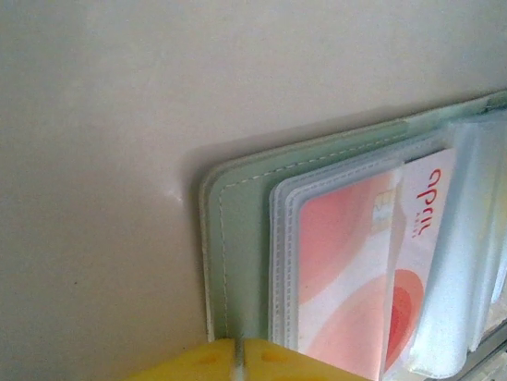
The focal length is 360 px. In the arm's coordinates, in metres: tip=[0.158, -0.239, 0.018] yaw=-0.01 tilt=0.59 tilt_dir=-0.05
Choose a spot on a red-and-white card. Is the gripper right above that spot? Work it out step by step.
Red-and-white card: at (353, 268)
Where the gripper would land: (229, 346)
Gap right in the image ≈ 0.030 m
Gap up in the image ≈ 0.020 m
Image right, in the arm's axes = (cos(yaw), sin(yaw)) = (cos(-0.01), sin(-0.01)) = (1.000, -0.010)
Image up, in the arm's axes = (-sin(yaw), cos(yaw)) = (0.010, 1.000)
Move = gap right × image right + gap up × image up = 0.030 × (1.000, -0.010) + 0.020 × (0.010, 1.000) = (0.030, 0.020) m
Target = tip + move = (0.158, -0.239) + (0.030, 0.020) = (0.188, -0.219) m
Length of the move = √(0.030² + 0.020²) = 0.036 m
Lined up (within 0.02 m)? 0.036 ≥ 0.02, so no
